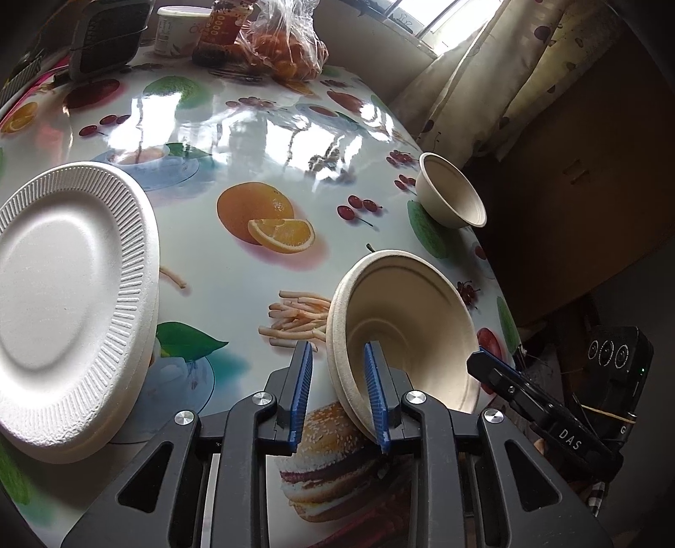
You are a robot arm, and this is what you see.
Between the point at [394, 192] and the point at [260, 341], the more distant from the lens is the point at [394, 192].
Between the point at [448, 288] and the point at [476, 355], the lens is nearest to the point at [476, 355].
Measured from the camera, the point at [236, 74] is 28 cm away.
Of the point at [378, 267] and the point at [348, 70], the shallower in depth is the point at [378, 267].
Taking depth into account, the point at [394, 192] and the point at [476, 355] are 23 cm apart.
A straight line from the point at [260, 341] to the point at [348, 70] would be 69 cm long.
